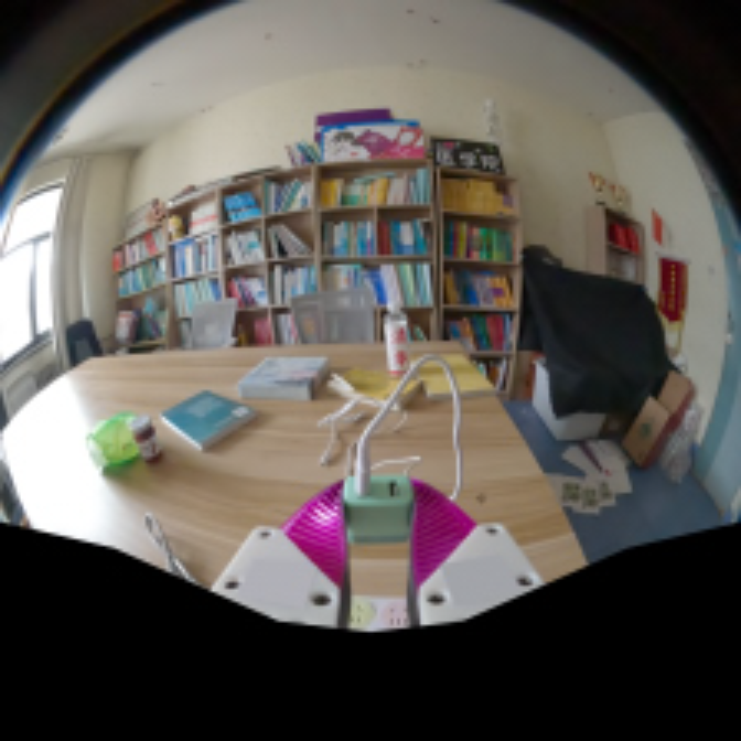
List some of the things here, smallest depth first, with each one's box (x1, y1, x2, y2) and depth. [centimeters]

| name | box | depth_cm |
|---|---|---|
| small brown bottle | [129, 417, 162, 463] | 43.1 |
| teal book | [162, 390, 255, 450] | 59.8 |
| white charging cable | [318, 397, 407, 466] | 63.9 |
| cardboard box | [533, 357, 605, 440] | 149.6 |
| gray mesh chair | [291, 288, 374, 344] | 156.1 |
| wooden bookshelf | [437, 169, 523, 397] | 170.6 |
| wooden bookshelf | [112, 225, 172, 351] | 197.9 |
| gray mesh chair | [192, 298, 238, 351] | 203.6 |

